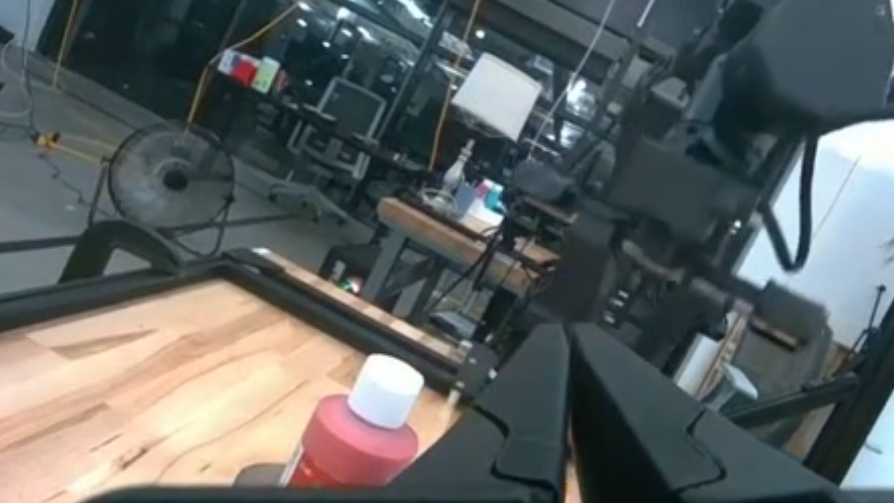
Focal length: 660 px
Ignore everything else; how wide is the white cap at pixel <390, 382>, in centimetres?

2.6

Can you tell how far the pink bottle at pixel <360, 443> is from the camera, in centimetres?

26.4

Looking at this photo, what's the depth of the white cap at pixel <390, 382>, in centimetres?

27.7

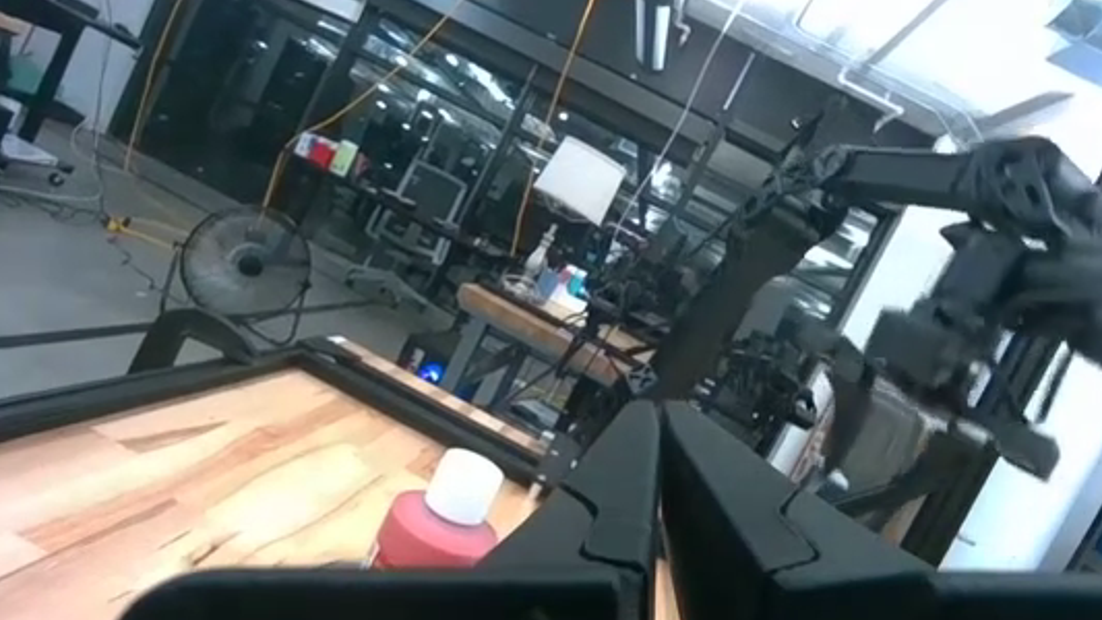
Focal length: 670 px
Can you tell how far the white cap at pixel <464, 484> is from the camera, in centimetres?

27.4

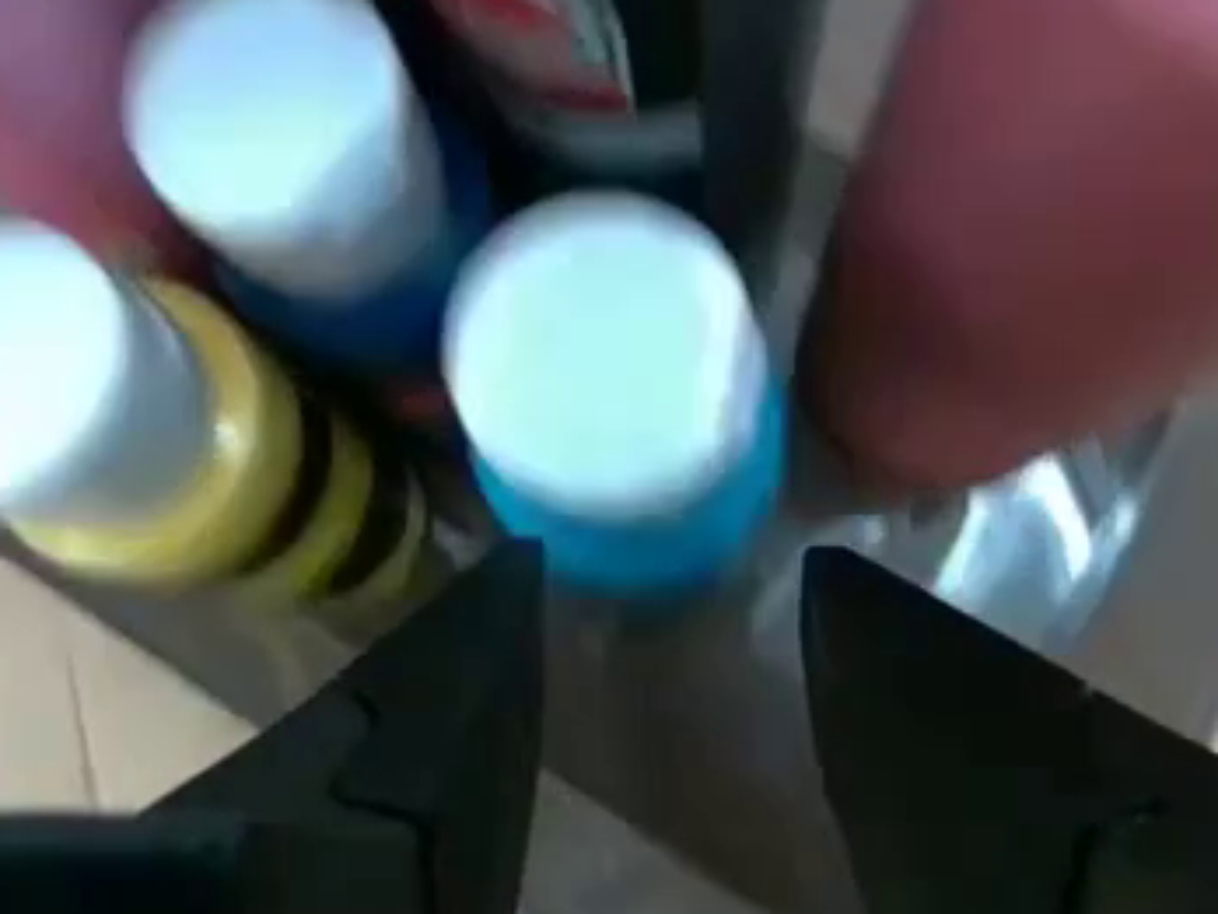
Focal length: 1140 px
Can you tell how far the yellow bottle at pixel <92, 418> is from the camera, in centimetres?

10.2

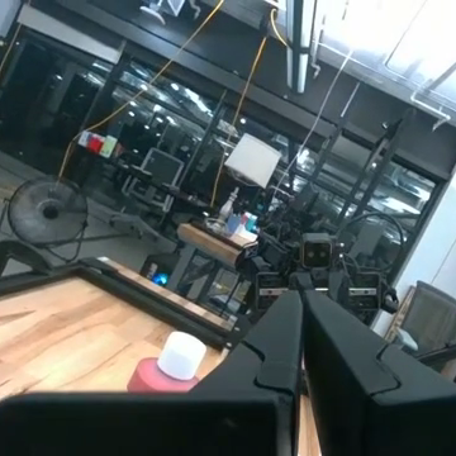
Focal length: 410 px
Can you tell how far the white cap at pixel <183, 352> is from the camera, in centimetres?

26.9

